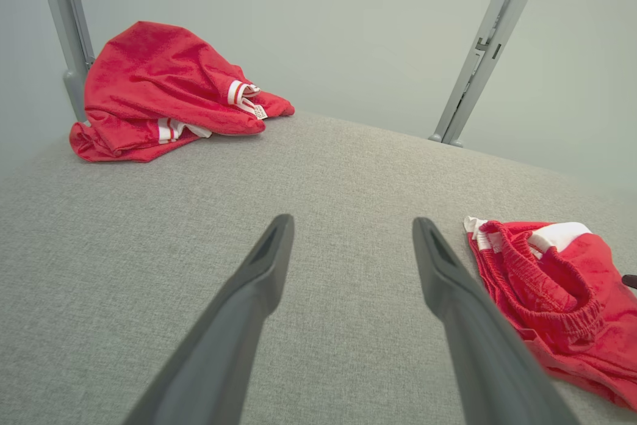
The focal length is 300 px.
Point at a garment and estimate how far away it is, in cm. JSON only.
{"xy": [169, 95], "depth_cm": 32.5}
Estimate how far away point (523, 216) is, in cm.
36.8
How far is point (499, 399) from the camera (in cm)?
5.3
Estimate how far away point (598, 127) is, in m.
0.800
